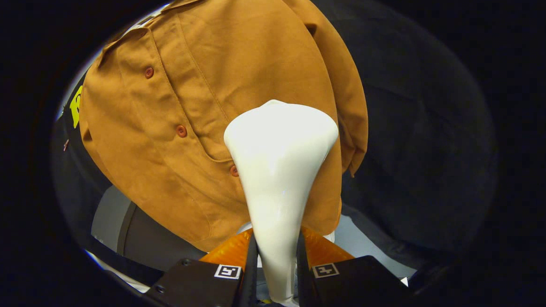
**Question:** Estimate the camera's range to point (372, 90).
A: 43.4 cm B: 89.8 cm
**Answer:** A

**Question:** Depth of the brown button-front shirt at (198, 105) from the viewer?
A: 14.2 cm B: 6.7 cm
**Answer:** A

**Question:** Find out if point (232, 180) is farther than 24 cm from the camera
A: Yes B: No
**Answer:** B

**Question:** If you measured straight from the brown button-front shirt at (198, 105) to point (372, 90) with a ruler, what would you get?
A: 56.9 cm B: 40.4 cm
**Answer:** A

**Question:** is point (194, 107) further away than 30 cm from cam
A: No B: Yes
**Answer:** A

